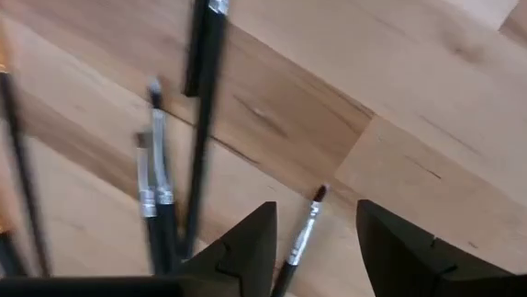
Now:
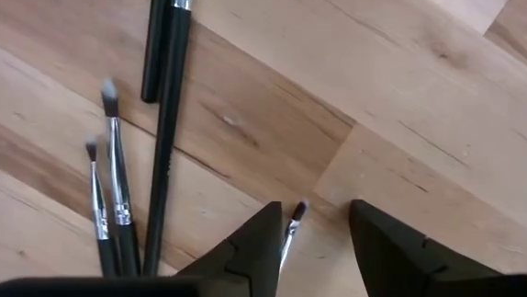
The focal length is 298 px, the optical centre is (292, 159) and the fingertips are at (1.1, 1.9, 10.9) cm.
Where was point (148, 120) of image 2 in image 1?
[186, 112]
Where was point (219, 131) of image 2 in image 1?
[251, 122]
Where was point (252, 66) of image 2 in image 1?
[281, 63]
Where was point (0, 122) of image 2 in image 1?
[65, 115]
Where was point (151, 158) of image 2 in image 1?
[189, 145]
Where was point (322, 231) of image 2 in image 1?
[342, 214]
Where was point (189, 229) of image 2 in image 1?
[222, 209]
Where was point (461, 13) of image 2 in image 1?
[476, 11]
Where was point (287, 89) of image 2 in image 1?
[313, 84]
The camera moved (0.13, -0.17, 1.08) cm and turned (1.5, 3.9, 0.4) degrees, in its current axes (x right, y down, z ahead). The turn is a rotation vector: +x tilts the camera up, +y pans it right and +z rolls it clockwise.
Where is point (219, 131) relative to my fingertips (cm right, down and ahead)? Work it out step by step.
In image 1: (251, 122)
Lens distortion: small
Corrected for the turn = (251, 122) rotated by (-1.5, -3.9, -0.4) degrees = (230, 130)
Disparity in x = 230 - 219 = 11 px
Pixels from centre = 230 - 292 = -62 px
Depth = (focal length * move right - pixels from centre * move ahead) / disparity = (298 * 0.13 - (-62) * 1.08) / 11 = (38.74 - (-66.96)) / 11 = 105.7 / 11 = 9.6 cm
Right of the camera = (x - centre x) * depth / focal length = (219 - 292) * 9.6 / 298 = -2.4 cm
Down from the camera = (y - centre y) * depth / focal length = (131 - 159) * 9.6 / 298 = -0.9 cm
From the fingertips = (right, down, depth) - fingertips = (-2.4, -0.9, 9.6) - (1.1, 1.9, 10.9) = (-3.5, -2.8, -1.3) cm
Between the fingers? no
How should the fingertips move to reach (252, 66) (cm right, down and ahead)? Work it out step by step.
In image 1: (281, 63)
Lens distortion: small
Corrected for the turn = (281, 63) rotated by (-1.5, -3.9, -0.4) degrees = (260, 71)
Disparity in x = 260 - 252 = 8 px, too small to triangulate
Depth by eye ~ 9.6 cm
Right of the camera = (x - centre x) * depth / focal length = (252 - 292) * 9.6 / 298 = -1.3 cm
Down from the camera = (y - centre y) * depth / focal length = (66 - 159) * 9.6 / 298 = -3.0 cm
From the fingertips = (right, down, depth) - fingertips = (-1.3, -3.0, 9.6) - (1.1, 1.9, 10.9) = (-2.4, -4.9, -1.3) cm
Between the fingers? no
